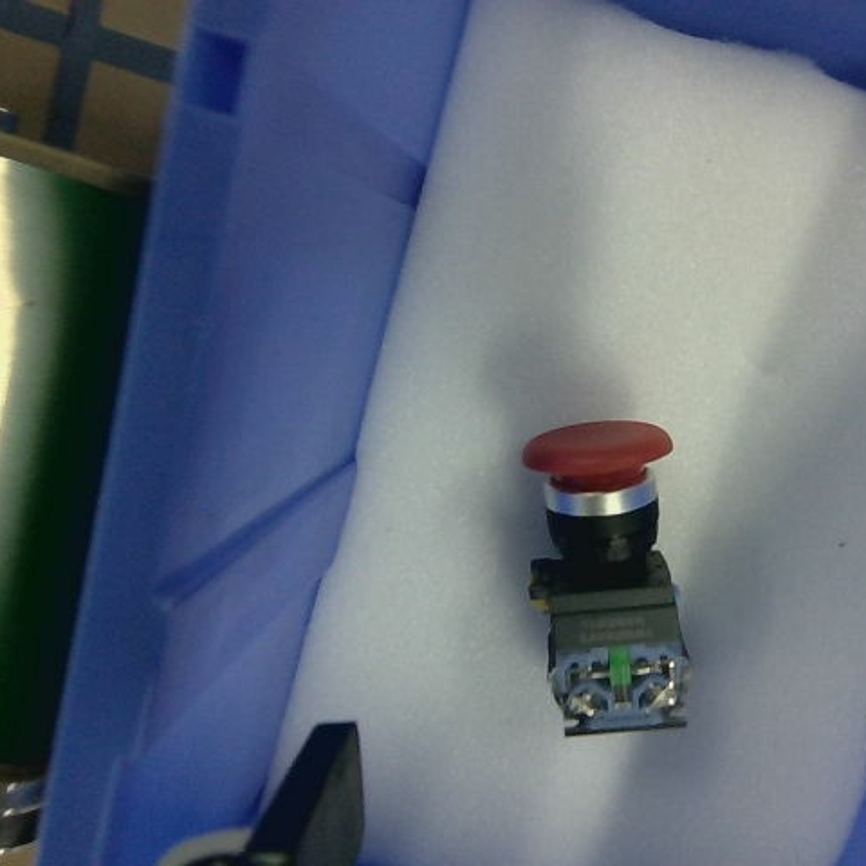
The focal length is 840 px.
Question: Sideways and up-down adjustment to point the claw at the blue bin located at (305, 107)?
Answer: left 52 millimetres and up 113 millimetres

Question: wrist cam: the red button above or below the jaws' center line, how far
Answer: up 47 millimetres

